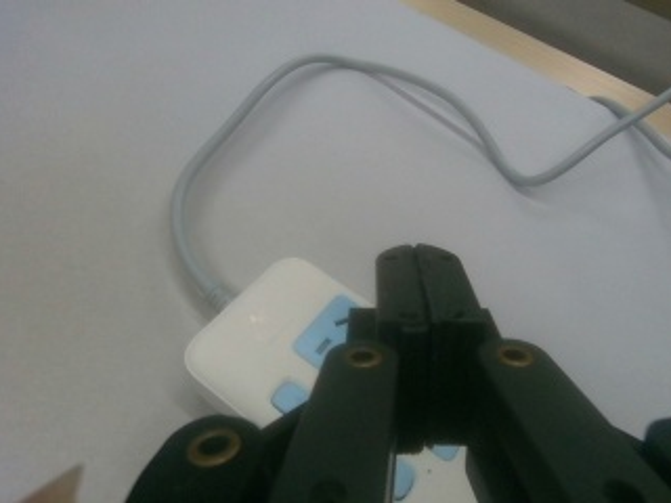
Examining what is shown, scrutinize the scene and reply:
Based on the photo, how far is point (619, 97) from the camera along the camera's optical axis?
0.411 meters

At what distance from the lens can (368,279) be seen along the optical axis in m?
0.246

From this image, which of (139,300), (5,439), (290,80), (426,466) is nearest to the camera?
(426,466)

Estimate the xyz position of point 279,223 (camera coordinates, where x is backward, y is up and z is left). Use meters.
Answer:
(-0.263, 0.016, 0.031)

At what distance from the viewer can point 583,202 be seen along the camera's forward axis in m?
0.297

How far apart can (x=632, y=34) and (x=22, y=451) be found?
2.099 metres

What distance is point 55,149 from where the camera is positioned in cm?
28.3

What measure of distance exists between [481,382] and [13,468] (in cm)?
19.4

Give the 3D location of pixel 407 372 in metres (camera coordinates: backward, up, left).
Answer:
(-0.079, -0.021, -0.013)

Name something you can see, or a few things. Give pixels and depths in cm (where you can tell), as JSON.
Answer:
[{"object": "strip", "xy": [277, 342], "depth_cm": 18.9}, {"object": "cord", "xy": [229, 124]}]

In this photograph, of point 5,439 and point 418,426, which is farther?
point 5,439

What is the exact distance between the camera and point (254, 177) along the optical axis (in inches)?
11.11

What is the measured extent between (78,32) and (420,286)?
378 millimetres

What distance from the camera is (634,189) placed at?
31.0 cm

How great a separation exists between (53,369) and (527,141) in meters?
0.321

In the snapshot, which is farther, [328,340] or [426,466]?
[328,340]

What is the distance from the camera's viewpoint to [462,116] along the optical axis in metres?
0.340

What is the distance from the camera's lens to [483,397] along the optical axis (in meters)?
0.067
